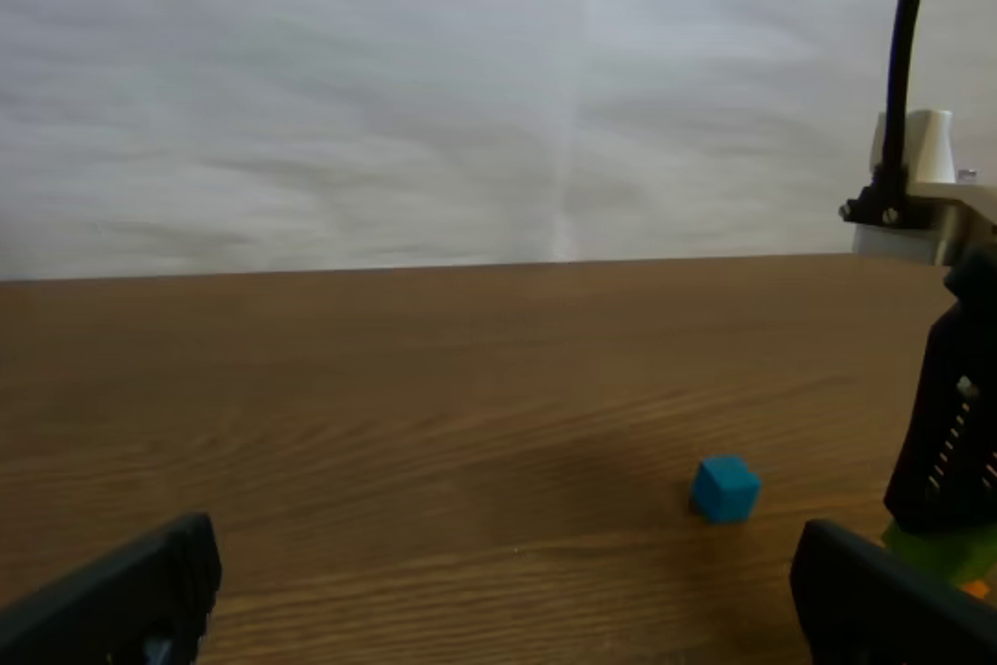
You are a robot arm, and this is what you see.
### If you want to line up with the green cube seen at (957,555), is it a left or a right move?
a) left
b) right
b)

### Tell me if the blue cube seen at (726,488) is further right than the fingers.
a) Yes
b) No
a)

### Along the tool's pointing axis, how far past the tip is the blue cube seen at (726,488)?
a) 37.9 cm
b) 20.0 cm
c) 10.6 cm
b)

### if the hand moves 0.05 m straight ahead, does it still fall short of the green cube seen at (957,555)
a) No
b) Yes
b)

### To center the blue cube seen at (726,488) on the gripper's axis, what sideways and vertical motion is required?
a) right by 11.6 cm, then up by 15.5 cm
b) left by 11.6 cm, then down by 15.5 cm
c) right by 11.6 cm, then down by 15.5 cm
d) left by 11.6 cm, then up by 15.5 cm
c)

